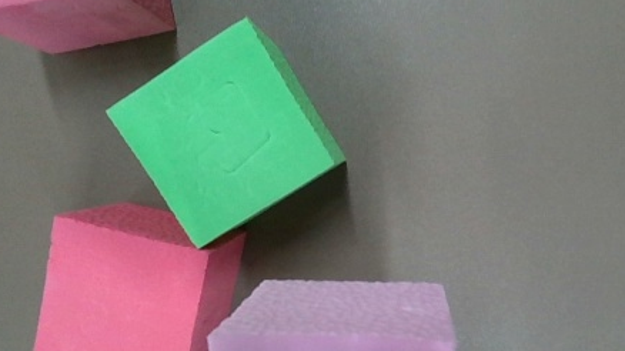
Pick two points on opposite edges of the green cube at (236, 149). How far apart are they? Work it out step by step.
Real size ~ 6.1 cm
Edges: (179, 60), (273, 205)
Size in pixels = sqrt((273 - 179)**2 + (205 - 60)**2) = 173 px
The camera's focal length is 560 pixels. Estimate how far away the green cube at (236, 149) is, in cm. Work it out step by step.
Depth = focal length * real size / size in pixels = 560 * 6.1 / 173 = 19.7 cm
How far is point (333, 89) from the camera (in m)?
0.25
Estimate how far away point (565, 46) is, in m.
0.25
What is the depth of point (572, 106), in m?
0.26
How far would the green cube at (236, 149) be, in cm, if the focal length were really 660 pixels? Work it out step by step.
Depth = focal length * real size / size in pixels = 660 * 6.1 / 173 = 23.3 cm
